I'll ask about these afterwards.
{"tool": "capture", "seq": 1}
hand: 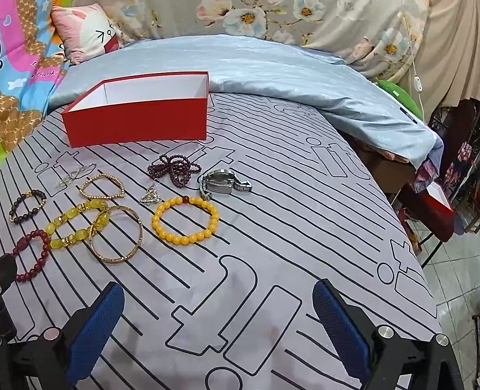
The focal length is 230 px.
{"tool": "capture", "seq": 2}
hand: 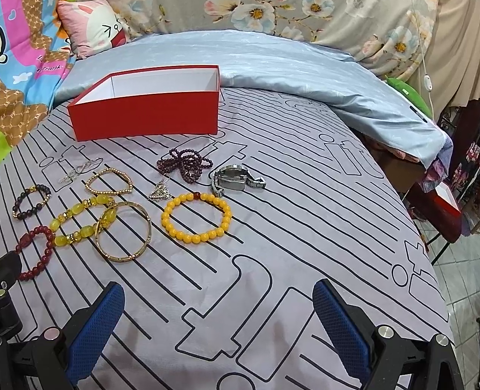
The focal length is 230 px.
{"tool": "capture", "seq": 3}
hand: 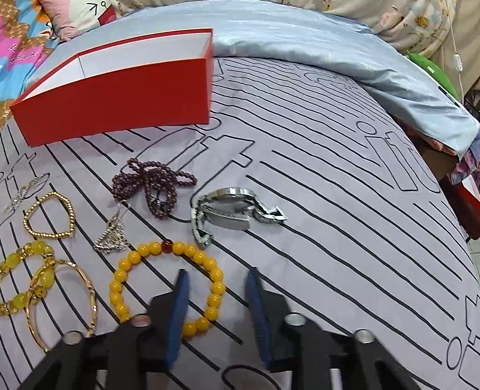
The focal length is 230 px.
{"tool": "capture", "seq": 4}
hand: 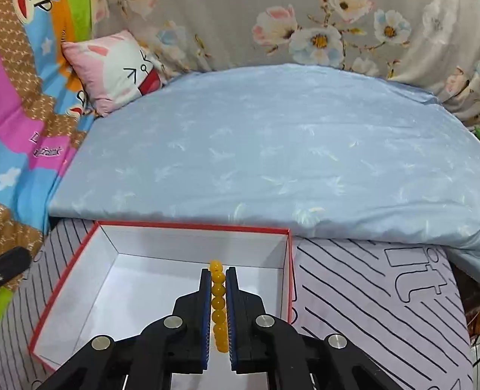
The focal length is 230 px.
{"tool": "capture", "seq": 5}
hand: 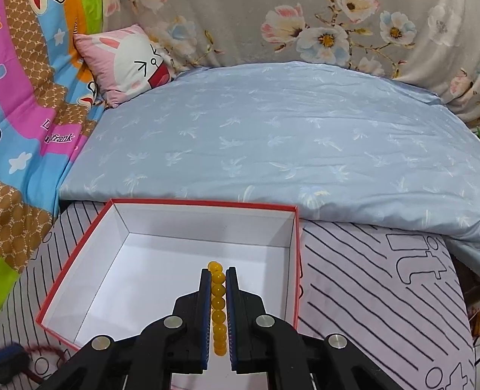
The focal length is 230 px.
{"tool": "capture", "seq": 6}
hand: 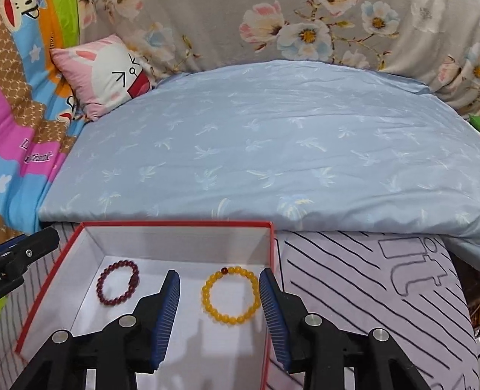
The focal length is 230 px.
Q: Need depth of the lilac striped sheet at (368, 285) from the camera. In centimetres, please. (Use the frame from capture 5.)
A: 21.9 cm
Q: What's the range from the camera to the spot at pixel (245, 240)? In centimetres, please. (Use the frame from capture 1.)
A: 21.8 cm
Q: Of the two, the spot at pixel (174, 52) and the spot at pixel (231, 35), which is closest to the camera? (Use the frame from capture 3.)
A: The spot at pixel (174, 52)
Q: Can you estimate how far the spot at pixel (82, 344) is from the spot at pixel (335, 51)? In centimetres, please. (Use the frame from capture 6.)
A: 106.8 cm
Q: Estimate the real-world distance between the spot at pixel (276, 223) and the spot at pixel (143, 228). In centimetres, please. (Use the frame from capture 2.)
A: 12.7 cm
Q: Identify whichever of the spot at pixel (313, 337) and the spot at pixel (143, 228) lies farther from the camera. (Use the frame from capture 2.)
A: The spot at pixel (143, 228)
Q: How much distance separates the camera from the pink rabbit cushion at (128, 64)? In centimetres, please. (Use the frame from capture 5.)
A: 69.9 cm
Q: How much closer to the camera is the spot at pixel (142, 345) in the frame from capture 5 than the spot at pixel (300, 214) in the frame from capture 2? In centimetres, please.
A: 17.5 cm
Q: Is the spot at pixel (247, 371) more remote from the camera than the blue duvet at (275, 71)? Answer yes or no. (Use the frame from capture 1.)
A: No
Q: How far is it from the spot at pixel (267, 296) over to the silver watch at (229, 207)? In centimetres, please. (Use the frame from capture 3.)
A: 6.7 cm
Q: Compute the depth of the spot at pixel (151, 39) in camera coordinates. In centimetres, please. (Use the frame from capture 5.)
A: 84.2 cm
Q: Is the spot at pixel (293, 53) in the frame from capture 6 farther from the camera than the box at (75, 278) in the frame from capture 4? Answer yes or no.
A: Yes
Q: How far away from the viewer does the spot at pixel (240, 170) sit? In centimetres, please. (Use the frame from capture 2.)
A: 25.3 cm
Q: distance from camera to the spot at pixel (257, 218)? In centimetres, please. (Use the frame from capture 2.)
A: 22.7 cm
